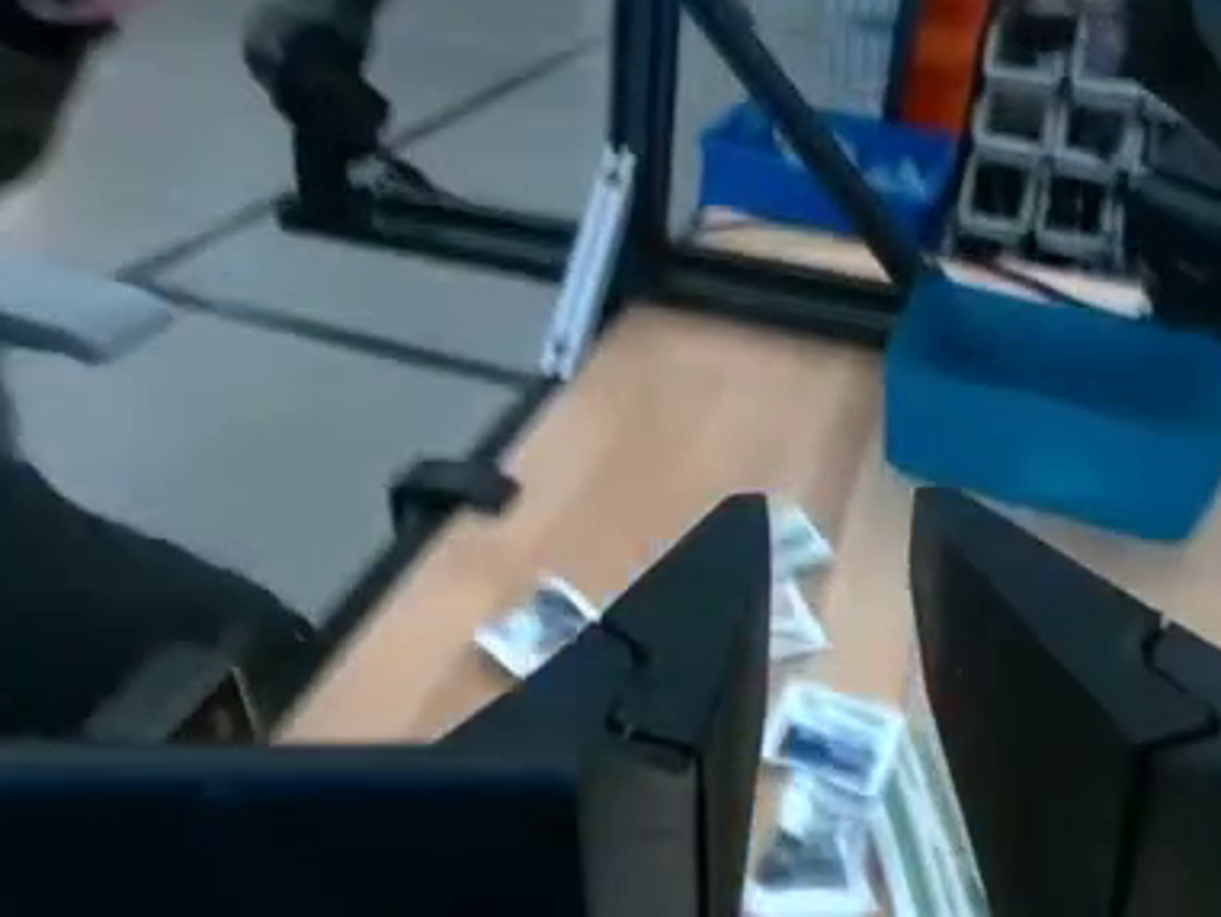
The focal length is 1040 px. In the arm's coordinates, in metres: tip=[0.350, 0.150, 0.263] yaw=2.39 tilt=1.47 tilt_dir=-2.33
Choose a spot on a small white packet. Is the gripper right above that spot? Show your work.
Small white packet: at (520, 639)
Where the gripper would land: below the picture
Error right in the picture ≈ -0.087 m
Error up in the picture ≈ 0.240 m
Picture right, in the arm's axes = (cos(yaw), sin(yaw)) = (cos(2.39), sin(2.39)) = (-0.731, 0.683)
Picture up, in the arm's axes = (-sin(yaw), cos(yaw)) = (-0.683, -0.731)
Move = error right × picture right + error up × picture up = -0.087 × (-0.731, 0.683) + 0.240 × (-0.683, -0.731) = (-0.100, -0.235) m
Goal = tip + move = (0.350, 0.150) + (-0.100, -0.235) = (0.250, -0.085) m
Distance to move = √((-0.100)² + (-0.235)²) = 0.255 m
Lined up (within 0.02 m)? 0.255 ≥ 0.02, so no
